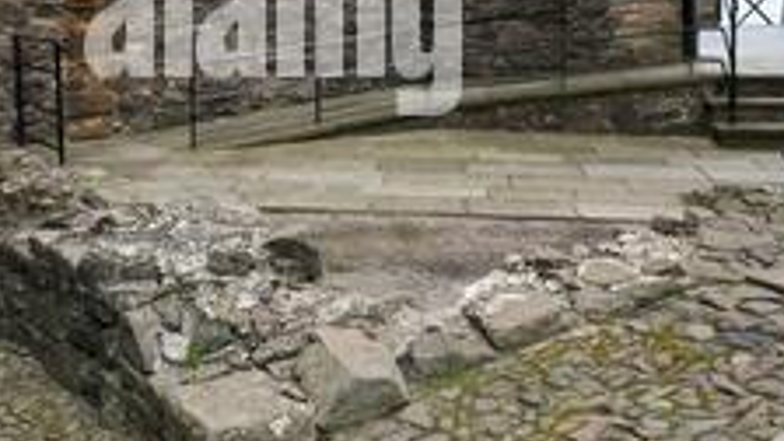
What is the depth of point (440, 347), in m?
4.836
